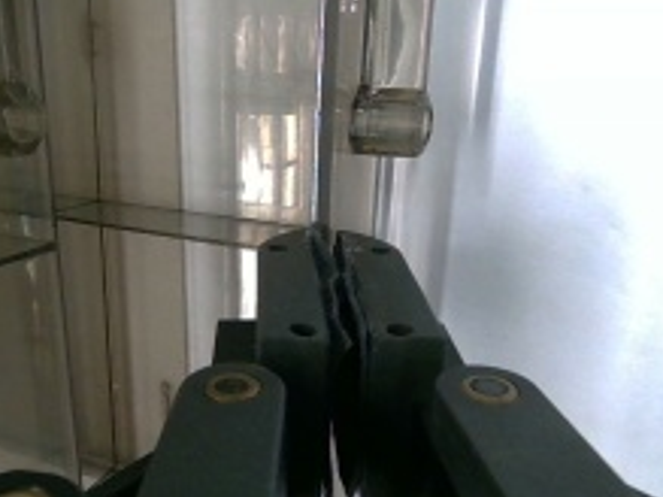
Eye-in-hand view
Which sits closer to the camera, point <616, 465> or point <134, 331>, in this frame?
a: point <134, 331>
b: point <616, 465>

b

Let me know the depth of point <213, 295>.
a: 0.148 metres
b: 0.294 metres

a

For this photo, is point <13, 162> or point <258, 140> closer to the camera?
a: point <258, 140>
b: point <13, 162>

b

